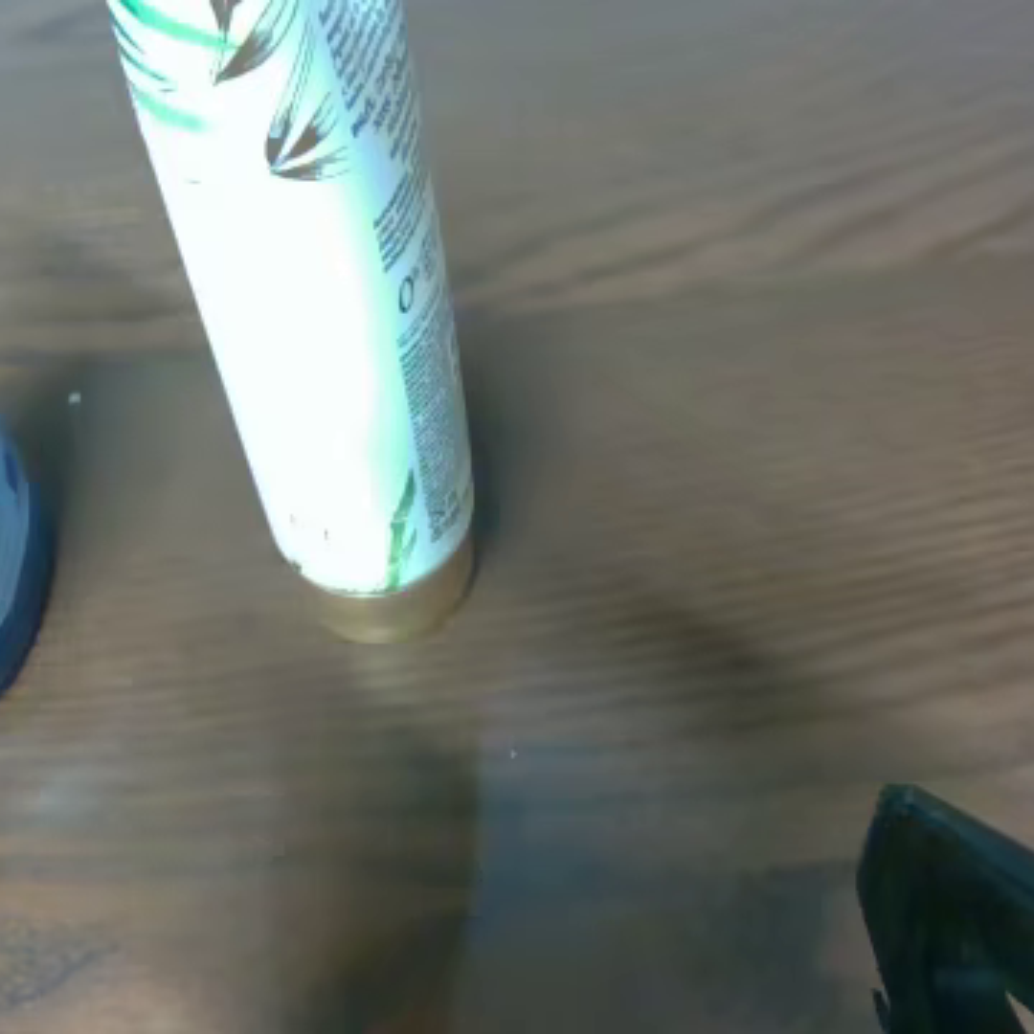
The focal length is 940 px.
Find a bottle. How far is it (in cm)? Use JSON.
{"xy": [271, 81], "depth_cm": 12.6}
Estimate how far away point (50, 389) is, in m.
0.301
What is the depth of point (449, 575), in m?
0.221
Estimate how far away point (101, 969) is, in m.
0.194
